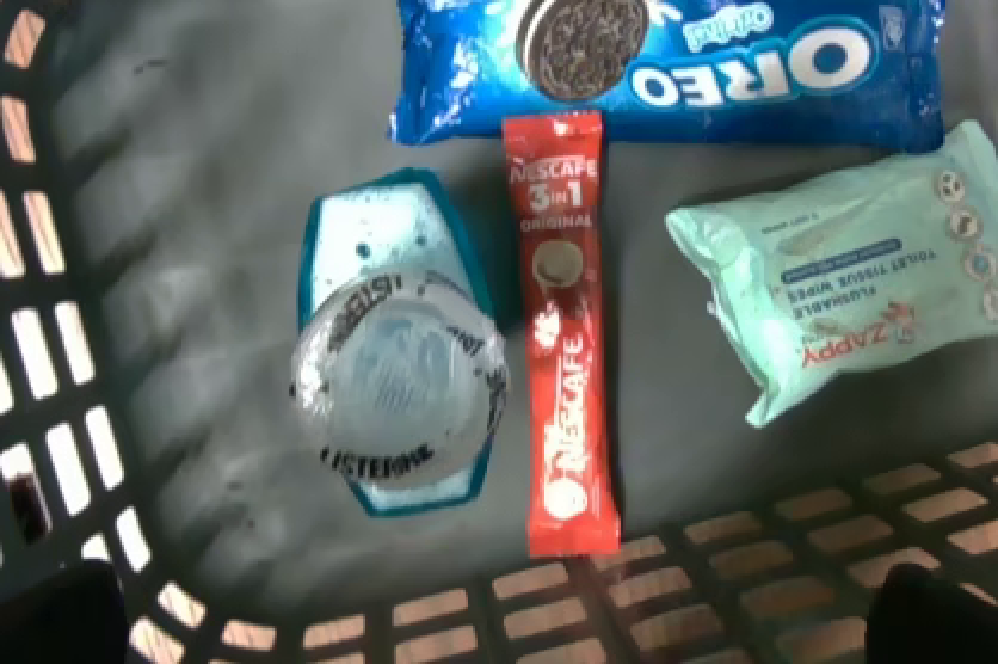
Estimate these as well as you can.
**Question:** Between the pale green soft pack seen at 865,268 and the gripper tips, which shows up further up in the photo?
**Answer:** In the photo, the pale green soft pack seen at 865,268 appears further up.

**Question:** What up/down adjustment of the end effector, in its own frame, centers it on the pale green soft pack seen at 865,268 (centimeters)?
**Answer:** The gripper should go 2.8 centimeters down.

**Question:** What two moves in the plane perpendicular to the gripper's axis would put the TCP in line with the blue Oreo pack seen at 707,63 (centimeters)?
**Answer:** Shift 7.3 centimeters to the right and 3.8 centimeters up.

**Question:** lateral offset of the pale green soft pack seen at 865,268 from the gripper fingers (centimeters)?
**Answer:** Close to 13.1 centimeters to the right.

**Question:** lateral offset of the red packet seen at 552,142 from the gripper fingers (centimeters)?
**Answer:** Close to 2.0 centimeters to the right.

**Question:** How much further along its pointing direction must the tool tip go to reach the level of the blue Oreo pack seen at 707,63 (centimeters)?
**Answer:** Still 20.5 centimeters.

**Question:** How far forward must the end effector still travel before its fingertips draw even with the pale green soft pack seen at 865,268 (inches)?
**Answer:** Approximately 7.3 inches.

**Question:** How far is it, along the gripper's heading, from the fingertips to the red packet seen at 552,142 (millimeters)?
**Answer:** About 189 millimeters, forward only.

